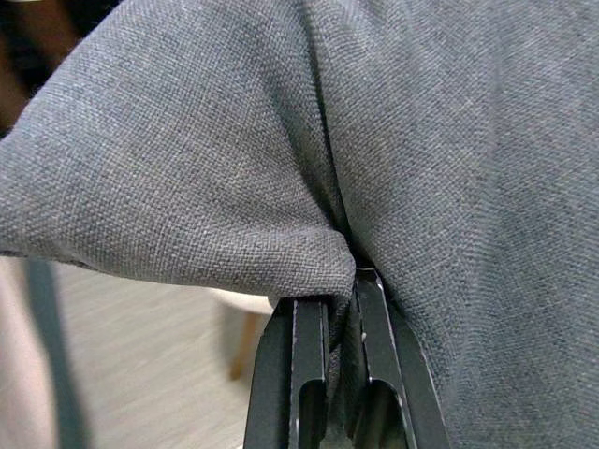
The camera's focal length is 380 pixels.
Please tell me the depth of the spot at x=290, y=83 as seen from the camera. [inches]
That's 3.1 inches.
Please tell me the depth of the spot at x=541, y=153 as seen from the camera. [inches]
That's 3.4 inches.
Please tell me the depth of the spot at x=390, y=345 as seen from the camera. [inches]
That's 2.9 inches.
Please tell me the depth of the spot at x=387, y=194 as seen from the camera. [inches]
That's 3.2 inches.
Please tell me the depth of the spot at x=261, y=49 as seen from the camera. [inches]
That's 3.1 inches.
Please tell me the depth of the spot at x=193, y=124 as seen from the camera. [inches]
That's 2.9 inches.
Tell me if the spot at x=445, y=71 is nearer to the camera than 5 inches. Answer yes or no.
yes
